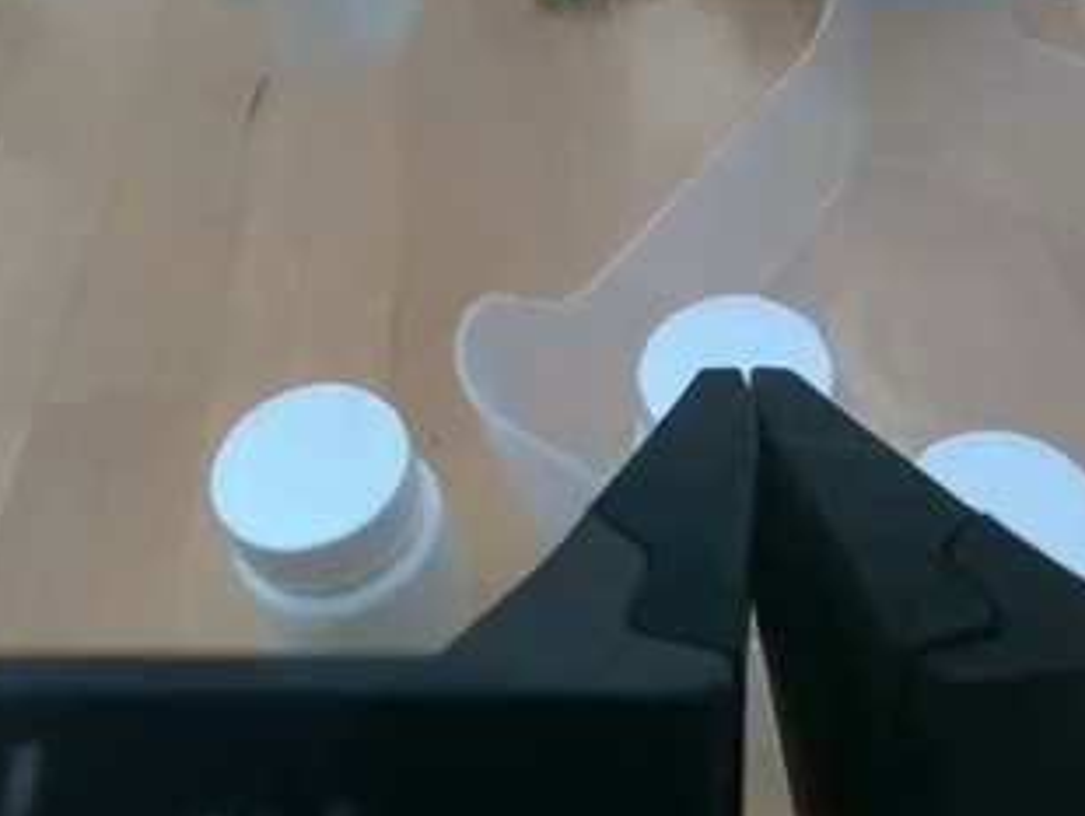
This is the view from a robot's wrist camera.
How wide is the cap located at (316, 481), for grasping purposes?
Answer: About 3.5 centimetres
